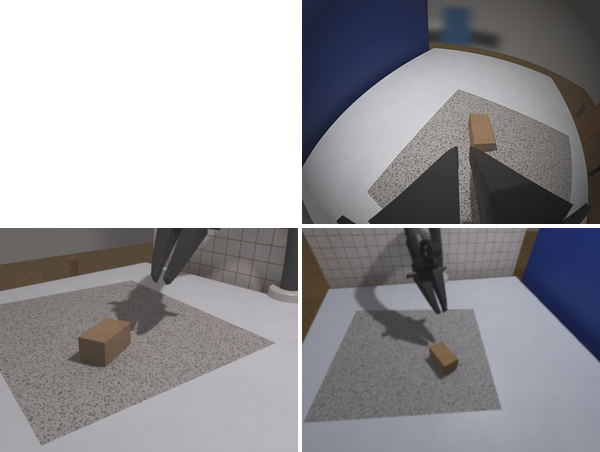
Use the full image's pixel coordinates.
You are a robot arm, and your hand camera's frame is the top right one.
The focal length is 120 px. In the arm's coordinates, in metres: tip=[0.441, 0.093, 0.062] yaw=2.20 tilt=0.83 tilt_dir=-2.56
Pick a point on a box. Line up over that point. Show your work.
Box: pixel (480, 132)
Going straight down, the gripper lands at: (458, 173)
Gap right in the picture ≈ 0.045 m
Gap up in the picture ≈ 0.074 m
Picture right, in the arm's axes = (cos(yaw), sin(yaw)) = (cos(2.20), sin(2.20)) = (-0.589, 0.808)
Picture up, in the arm's axes = (-sin(yaw), cos(yaw)) = (-0.808, -0.589)
Move = gap right · picture right + gap up · picture up = 0.045 · (-0.589, 0.808) + 0.074 · (-0.808, -0.589) = (-0.086, -0.007) m
Goal = tip + move = (0.441, 0.093) + (-0.086, -0.007) = (0.355, 0.086) m
Length of the move = √((-0.086)² + (-0.007)²) = 0.086 m
Already lined up (within 0.02 m)? 0.086 ≥ 0.02, so no
